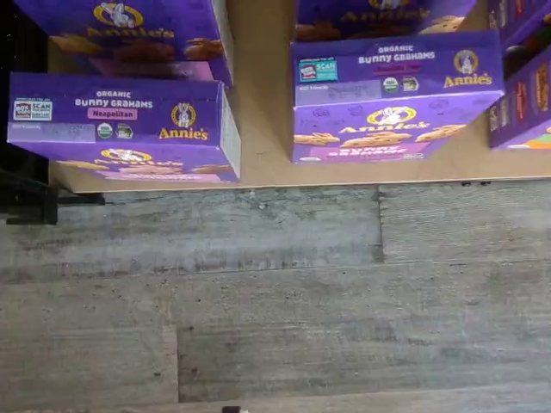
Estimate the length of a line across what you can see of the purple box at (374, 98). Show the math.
Physical size ≈ 13.6 cm
Edge pixels: (295, 104), (502, 91)
Size in the image = √((502 - 295)² + (104 - 91)²) = 207 px
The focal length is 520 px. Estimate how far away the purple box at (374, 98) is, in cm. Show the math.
Distance from the camera = focal length · physical size / size in the image = 520 · 13.6 / 207 = 34.2 cm
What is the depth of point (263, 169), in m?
0.541
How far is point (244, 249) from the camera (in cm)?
60.1
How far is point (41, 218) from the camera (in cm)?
57.9
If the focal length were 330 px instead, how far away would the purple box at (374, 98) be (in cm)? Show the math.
Distance from the camera = focal length · physical size / size in the image = 330 · 13.6 / 207 = 21.7 cm
